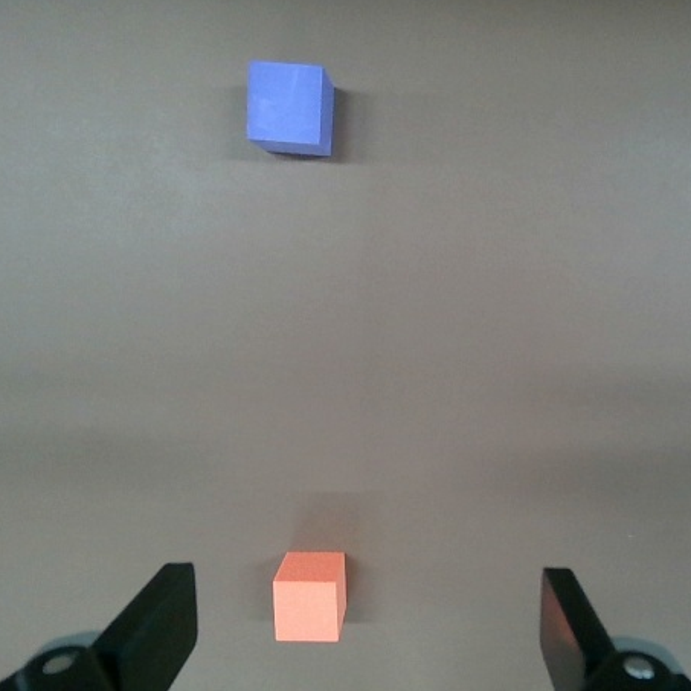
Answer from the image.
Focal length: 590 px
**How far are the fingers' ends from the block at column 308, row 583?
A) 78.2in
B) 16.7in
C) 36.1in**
B)

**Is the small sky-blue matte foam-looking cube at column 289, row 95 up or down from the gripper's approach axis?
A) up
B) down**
A)

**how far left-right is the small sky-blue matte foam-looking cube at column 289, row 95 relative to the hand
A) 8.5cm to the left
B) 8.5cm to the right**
A)

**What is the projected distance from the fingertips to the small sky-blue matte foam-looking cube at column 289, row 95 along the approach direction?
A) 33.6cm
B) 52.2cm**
A)

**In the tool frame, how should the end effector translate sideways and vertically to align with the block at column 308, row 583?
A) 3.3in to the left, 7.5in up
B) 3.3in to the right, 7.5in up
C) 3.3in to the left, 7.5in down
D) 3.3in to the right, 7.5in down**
C)

